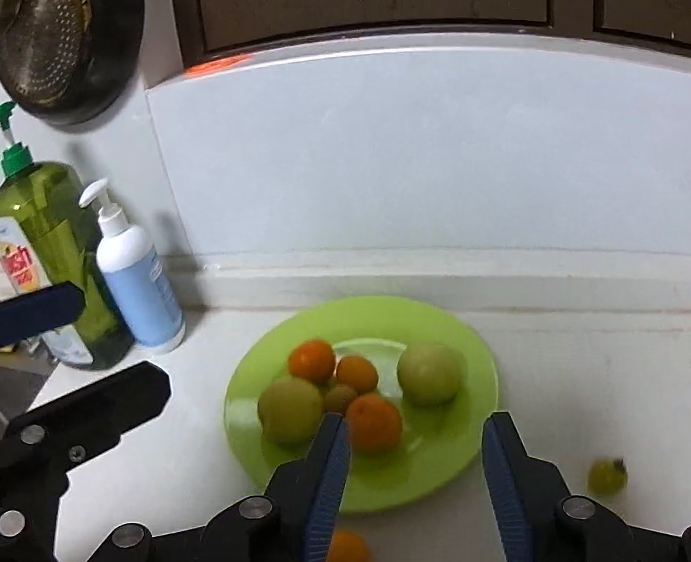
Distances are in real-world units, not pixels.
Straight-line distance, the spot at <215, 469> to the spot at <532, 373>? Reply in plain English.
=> Going straight from the spot at <215, 469> to the spot at <532, 373> covers 27.0 cm.
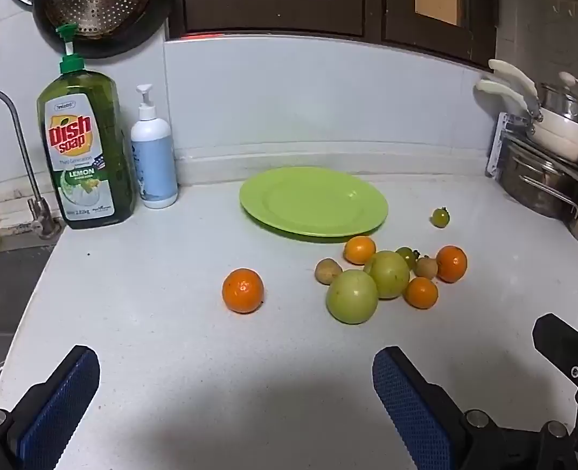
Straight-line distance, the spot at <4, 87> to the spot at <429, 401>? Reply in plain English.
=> Going straight from the spot at <4, 87> to the spot at <429, 401> covers 63.2 cm.
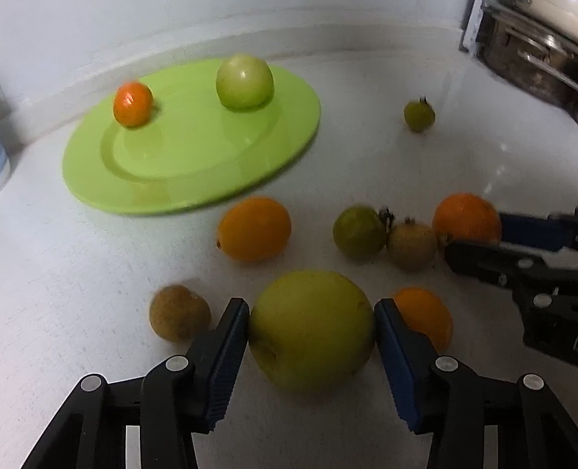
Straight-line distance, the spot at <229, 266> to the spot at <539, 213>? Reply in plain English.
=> Going straight from the spot at <229, 266> to the spot at <539, 213> covers 23.9 cm.
